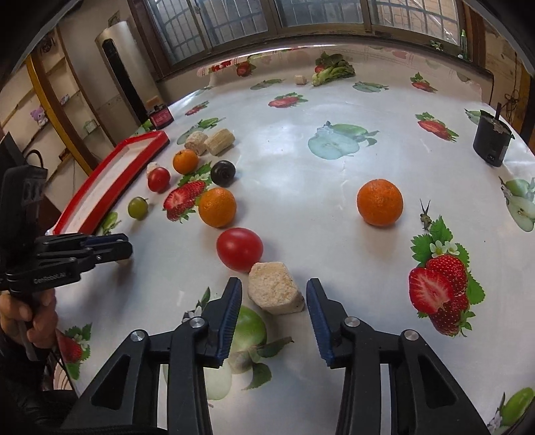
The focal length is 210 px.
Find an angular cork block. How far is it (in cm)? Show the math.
Location: (274, 292)
Edge pixels: (247, 290), (298, 287)
Size in the image = sqrt((298 - 247)^2 + (290 - 287)^2) = 51 px
True size: about 2.9 cm
Depth = focal length * true size / size in the image = 210 * 2.9 / 51 = 11.9 cm
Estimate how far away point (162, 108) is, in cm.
39.8
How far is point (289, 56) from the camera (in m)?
0.434
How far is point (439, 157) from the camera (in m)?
0.174
